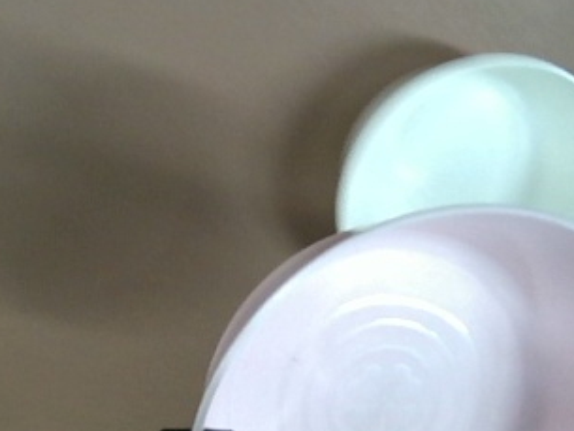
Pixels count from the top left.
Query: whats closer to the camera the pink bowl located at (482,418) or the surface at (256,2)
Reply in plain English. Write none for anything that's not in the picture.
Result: The pink bowl located at (482,418) is in front.
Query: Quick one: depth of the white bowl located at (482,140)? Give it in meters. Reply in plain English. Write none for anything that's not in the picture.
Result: Looks like 0.316 m.
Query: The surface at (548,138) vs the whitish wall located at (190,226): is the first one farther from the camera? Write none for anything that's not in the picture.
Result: none
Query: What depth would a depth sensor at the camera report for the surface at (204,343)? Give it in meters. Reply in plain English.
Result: Estimated at 0.344 m.
